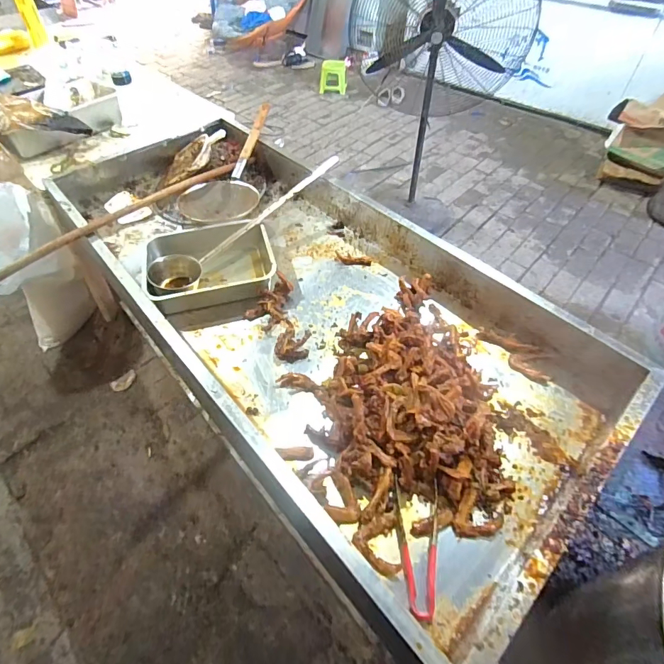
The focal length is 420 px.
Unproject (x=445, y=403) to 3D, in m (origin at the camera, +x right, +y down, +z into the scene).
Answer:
(0.250, 0.149, 1.005)

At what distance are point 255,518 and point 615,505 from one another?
1.086 metres

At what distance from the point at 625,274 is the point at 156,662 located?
265.9 centimetres

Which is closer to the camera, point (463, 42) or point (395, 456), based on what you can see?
point (395, 456)

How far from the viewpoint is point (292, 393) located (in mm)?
1107

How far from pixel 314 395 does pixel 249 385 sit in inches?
6.75

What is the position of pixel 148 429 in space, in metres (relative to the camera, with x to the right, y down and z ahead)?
(-0.749, 0.378, 1.725)

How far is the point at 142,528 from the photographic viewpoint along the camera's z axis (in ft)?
4.954

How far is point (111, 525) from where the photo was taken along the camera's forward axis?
1.508 m

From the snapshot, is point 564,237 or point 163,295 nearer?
point 163,295

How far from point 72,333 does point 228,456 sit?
41.47 inches

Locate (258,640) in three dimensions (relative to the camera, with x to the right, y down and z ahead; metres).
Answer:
(-0.224, 0.881, 1.358)

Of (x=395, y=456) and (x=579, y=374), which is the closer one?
(x=395, y=456)

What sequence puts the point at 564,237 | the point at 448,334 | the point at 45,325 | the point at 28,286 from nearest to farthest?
the point at 448,334 < the point at 28,286 < the point at 45,325 < the point at 564,237

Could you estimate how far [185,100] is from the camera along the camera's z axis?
1969 millimetres

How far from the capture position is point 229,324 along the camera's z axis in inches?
48.77

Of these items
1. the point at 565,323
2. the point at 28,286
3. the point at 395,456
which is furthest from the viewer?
the point at 28,286

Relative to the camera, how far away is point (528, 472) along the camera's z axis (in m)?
1.013

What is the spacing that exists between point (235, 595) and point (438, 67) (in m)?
2.334

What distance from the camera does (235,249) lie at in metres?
1.388

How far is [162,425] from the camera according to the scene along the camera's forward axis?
1735 millimetres

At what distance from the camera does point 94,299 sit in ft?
6.366

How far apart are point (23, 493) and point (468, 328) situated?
1.668m
